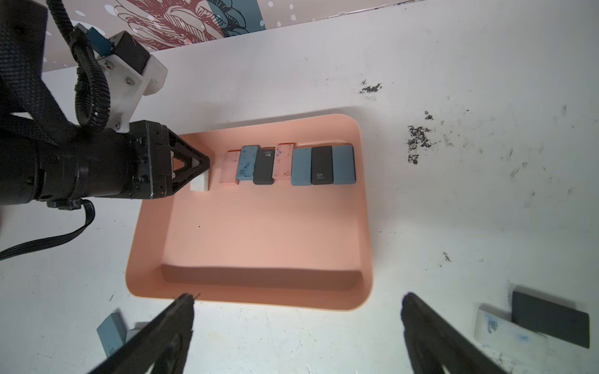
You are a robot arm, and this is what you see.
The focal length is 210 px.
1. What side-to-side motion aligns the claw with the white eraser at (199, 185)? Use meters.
left 0.138m
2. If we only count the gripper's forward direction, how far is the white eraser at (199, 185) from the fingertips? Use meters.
0.196m
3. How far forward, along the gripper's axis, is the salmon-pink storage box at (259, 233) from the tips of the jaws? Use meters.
0.144m
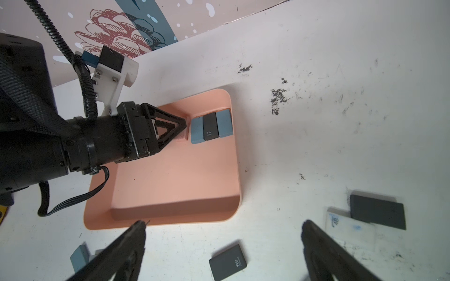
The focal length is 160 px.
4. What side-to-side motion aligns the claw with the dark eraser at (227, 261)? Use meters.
right 0.004m
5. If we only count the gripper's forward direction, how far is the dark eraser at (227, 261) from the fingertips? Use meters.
0.055m
